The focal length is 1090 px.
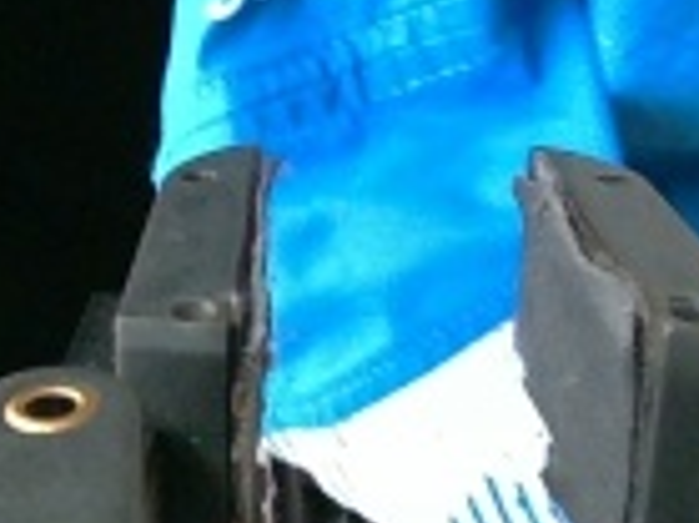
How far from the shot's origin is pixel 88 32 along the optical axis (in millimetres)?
1151

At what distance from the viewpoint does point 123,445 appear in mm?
69

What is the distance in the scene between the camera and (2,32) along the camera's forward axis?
1111 millimetres

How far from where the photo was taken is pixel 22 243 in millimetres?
1195

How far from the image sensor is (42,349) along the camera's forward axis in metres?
1.246

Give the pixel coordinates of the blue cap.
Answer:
(545, 37)

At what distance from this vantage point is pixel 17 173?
3.830 ft

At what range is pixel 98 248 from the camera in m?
1.238
